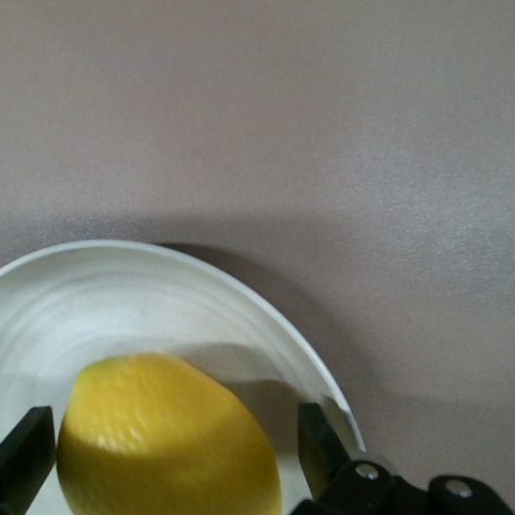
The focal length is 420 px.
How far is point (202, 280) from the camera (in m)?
0.16
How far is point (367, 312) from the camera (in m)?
0.16
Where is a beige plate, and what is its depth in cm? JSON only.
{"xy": [52, 311], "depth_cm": 18.3}
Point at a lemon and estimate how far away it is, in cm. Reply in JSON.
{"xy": [167, 438], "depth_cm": 12.6}
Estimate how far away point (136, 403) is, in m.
0.13
